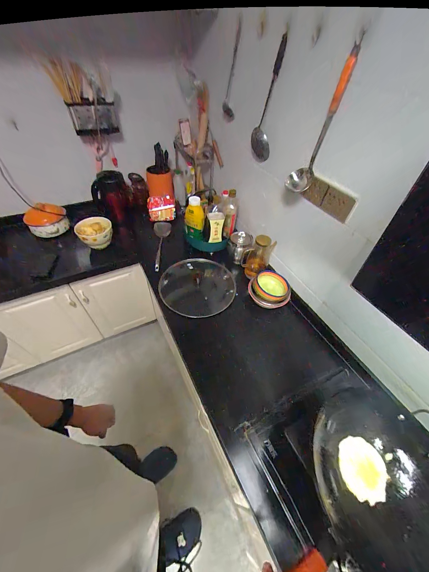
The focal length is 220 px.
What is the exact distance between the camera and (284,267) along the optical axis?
982 millimetres

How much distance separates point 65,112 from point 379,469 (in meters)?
1.76

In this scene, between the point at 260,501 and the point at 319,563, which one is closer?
the point at 319,563

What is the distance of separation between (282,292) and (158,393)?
3.402 ft

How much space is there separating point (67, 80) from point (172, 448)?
189.5 cm

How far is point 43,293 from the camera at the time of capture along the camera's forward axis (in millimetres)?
1101

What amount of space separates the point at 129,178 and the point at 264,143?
94.4 cm

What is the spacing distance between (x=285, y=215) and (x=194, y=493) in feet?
4.79

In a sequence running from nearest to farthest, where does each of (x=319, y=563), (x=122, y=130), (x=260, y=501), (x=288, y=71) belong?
(x=319, y=563) → (x=288, y=71) → (x=260, y=501) → (x=122, y=130)

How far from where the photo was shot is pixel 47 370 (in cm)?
147.7

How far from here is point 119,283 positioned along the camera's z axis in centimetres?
128.1

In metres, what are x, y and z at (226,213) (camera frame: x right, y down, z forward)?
(0.055, -0.344, 1.063)

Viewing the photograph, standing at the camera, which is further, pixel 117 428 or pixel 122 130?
pixel 117 428

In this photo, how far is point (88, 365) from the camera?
154.6 centimetres

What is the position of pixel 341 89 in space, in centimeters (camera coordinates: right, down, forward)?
(30.2, -46.8, 53.2)

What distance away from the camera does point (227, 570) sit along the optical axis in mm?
983

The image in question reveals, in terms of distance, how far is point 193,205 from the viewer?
102.9 centimetres

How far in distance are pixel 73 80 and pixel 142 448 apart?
1860 mm

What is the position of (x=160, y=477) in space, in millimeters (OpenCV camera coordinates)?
(-271, 967, 1129)

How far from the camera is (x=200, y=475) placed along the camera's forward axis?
114.1 cm

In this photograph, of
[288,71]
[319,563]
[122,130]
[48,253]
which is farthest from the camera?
[48,253]

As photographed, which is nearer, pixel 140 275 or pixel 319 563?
pixel 319 563

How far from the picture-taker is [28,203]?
1181 millimetres
